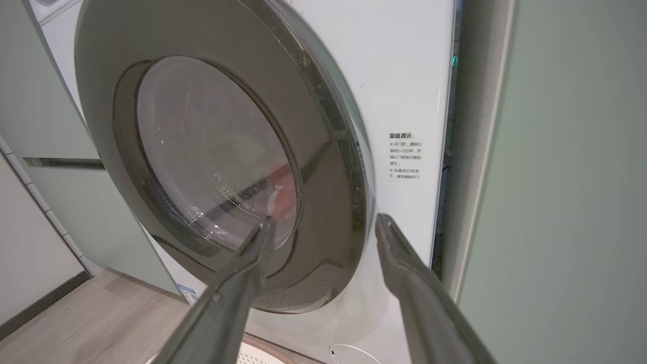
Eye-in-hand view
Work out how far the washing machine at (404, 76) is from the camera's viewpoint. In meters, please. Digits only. 0.205
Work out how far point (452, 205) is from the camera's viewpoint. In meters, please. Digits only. 0.272
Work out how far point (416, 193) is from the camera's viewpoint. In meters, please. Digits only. 0.252
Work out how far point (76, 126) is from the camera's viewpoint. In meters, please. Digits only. 0.460
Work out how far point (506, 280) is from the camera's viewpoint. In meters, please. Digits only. 0.269
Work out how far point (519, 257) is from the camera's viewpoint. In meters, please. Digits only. 0.250
